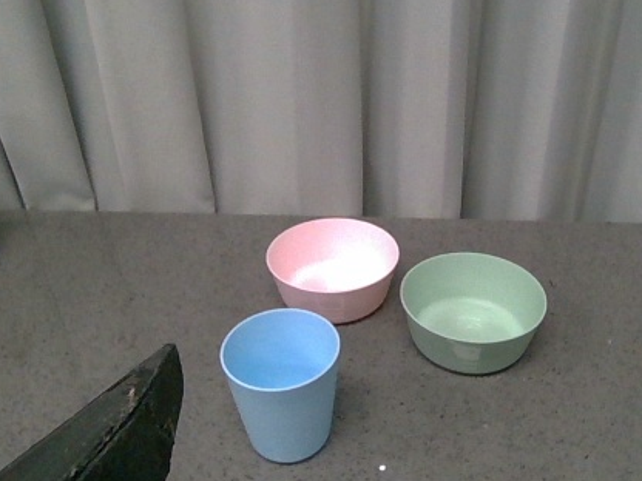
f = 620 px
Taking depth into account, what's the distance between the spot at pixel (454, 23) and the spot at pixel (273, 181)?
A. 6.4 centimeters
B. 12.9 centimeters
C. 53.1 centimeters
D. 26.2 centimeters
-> D
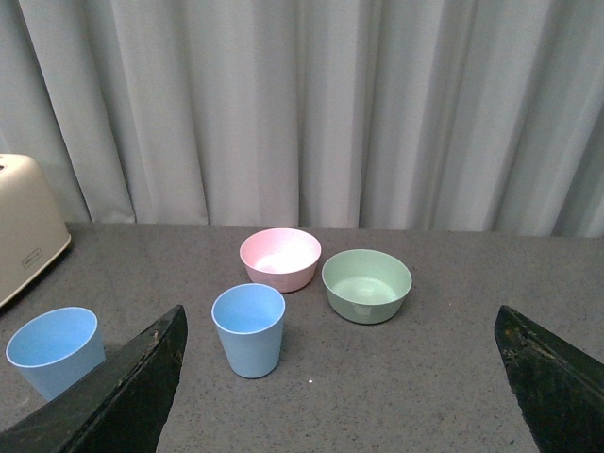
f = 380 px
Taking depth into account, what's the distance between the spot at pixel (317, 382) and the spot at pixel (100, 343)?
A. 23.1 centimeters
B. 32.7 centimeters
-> A
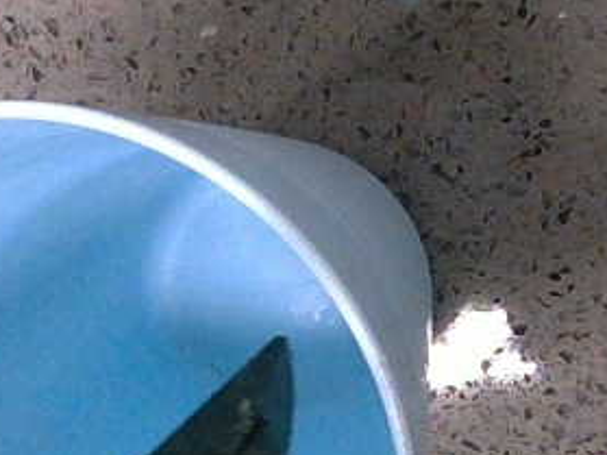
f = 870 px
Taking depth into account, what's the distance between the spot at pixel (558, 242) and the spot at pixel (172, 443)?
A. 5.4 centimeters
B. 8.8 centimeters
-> B
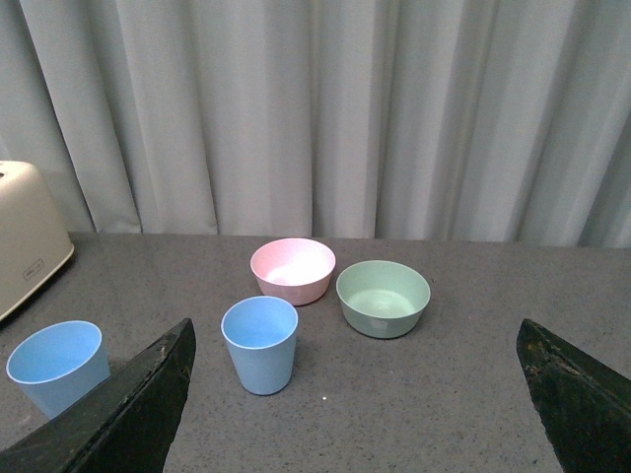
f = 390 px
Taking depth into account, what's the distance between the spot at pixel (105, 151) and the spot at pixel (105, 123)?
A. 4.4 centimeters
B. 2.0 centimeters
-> A
